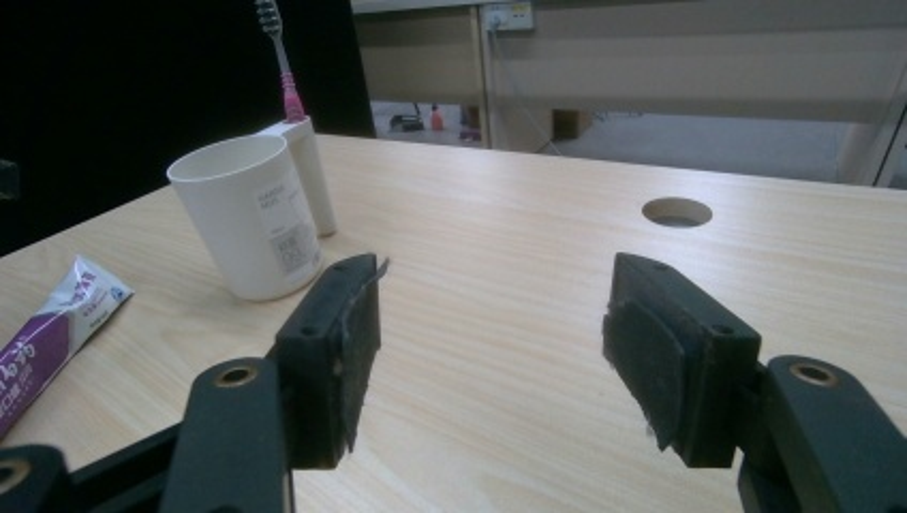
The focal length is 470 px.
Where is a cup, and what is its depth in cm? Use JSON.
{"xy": [234, 178], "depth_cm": 27.3}
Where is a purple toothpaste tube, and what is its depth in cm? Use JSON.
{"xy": [88, 293], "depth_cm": 31.6}
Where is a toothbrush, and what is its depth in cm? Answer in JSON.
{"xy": [298, 110], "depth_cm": 35.2}
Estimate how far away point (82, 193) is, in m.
1.118
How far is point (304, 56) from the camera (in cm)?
129.4
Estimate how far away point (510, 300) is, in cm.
29.7
